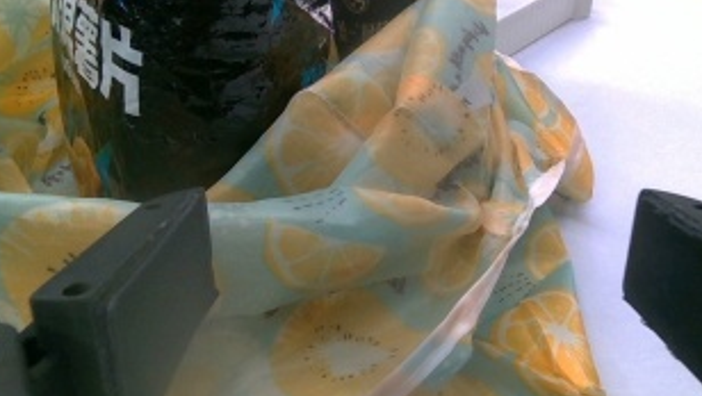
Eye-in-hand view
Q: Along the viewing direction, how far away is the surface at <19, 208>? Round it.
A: 10 cm.
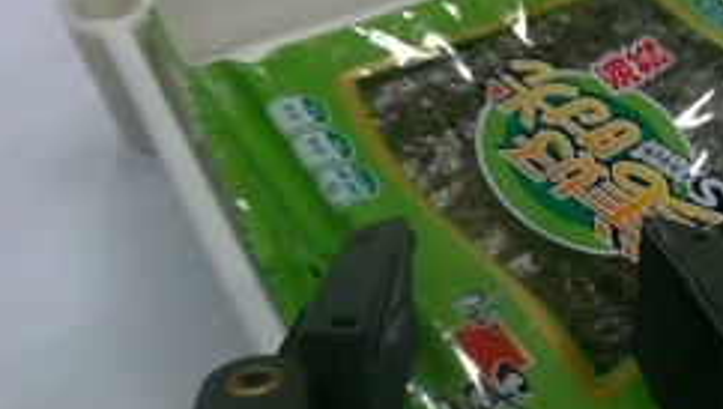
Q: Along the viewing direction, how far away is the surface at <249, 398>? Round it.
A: 7 cm.
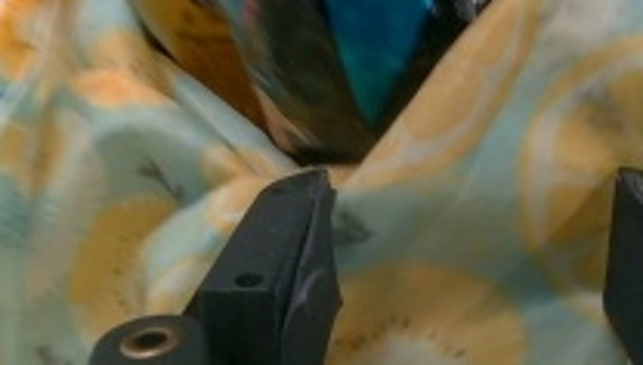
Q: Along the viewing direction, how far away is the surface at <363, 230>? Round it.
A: 10 cm.
